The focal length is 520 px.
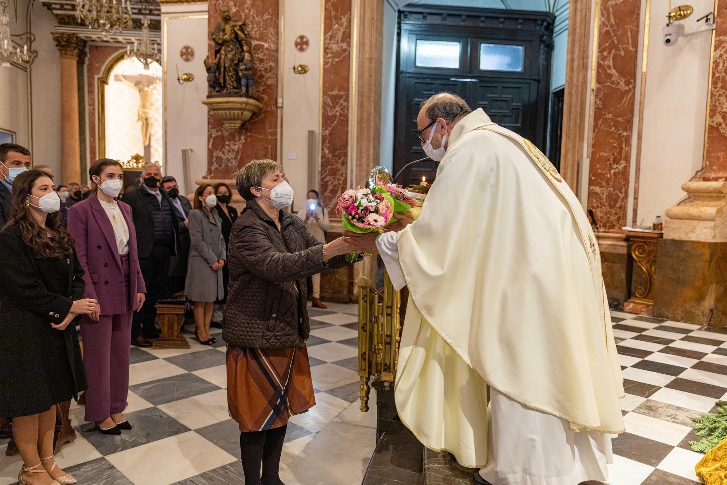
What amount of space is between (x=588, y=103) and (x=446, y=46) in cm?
395

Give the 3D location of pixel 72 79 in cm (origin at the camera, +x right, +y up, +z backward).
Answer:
(-729, 409, -1309)

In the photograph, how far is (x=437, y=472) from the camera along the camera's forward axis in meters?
2.18

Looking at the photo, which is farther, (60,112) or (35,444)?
(60,112)

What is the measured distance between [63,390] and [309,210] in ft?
15.7

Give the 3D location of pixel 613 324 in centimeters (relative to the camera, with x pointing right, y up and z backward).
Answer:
(288, -94, -600)

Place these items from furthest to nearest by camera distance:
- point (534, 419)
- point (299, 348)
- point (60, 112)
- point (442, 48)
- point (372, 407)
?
point (60, 112)
point (442, 48)
point (372, 407)
point (299, 348)
point (534, 419)

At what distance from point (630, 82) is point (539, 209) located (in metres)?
6.32

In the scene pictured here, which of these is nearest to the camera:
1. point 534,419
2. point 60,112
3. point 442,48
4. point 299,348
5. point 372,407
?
point 534,419

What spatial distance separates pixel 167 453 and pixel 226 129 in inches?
248

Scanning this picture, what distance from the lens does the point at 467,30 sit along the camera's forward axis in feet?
33.9

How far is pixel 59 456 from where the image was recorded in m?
2.96

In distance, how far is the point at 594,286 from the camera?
2.03 meters

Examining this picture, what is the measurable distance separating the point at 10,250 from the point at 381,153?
702cm

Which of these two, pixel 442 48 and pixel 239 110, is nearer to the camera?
pixel 239 110

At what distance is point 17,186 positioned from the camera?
257 cm

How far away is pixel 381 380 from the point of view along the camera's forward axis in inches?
110

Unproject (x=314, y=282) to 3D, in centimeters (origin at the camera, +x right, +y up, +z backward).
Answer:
(-68, -56, -724)

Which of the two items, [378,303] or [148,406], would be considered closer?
[378,303]

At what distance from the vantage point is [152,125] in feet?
44.9

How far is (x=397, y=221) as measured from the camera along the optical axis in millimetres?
2512

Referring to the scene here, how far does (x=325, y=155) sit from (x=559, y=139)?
212 inches

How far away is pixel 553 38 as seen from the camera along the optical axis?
34.8 ft
